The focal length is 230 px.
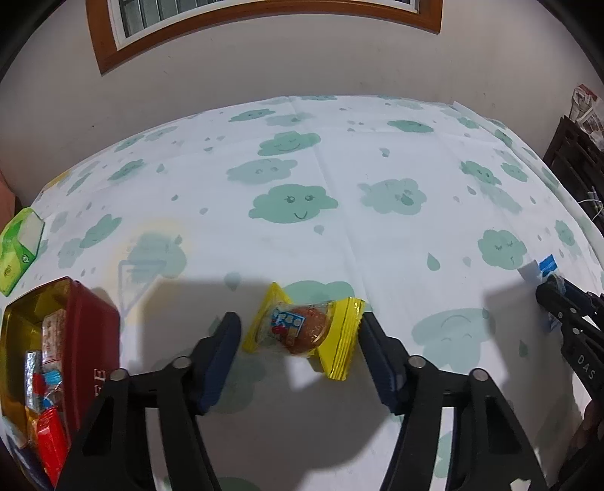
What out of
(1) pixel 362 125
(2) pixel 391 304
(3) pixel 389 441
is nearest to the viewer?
(3) pixel 389 441

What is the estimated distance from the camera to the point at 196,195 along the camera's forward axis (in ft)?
0.638

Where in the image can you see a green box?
(19,246)

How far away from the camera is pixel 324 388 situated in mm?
107

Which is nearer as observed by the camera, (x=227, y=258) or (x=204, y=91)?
(x=227, y=258)

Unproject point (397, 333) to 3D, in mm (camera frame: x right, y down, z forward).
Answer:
(56, 44, 121)

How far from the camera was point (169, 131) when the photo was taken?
0.979 ft

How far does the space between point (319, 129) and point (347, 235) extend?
168 mm

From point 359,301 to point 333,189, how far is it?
0.355 ft

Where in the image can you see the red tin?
(53, 363)

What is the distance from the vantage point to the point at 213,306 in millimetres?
135

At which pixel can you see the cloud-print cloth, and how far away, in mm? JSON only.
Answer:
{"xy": [378, 170], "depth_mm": 202}

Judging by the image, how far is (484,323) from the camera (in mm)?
117

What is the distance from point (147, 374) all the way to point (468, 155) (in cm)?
37.3

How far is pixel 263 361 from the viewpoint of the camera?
11.7 centimetres

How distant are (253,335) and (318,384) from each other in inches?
1.75

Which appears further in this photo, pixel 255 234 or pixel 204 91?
pixel 204 91

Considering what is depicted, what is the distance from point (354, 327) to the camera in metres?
0.105

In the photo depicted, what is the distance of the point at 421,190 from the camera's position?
0.612 feet

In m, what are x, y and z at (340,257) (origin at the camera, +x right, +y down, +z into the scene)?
(0.026, 0.000, 0.151)

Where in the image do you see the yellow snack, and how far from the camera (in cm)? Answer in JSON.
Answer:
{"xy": [304, 329], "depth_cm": 10.4}
